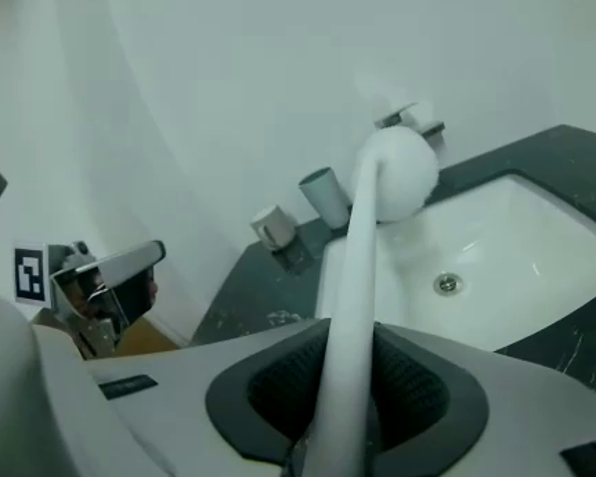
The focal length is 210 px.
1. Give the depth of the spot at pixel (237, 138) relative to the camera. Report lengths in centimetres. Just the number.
50
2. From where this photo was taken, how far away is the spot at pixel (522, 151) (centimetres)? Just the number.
28
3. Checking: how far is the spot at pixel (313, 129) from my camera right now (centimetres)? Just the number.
45
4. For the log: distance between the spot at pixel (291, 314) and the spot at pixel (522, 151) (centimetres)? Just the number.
63
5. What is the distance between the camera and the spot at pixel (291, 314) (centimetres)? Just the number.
35
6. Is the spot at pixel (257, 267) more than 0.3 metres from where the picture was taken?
Yes
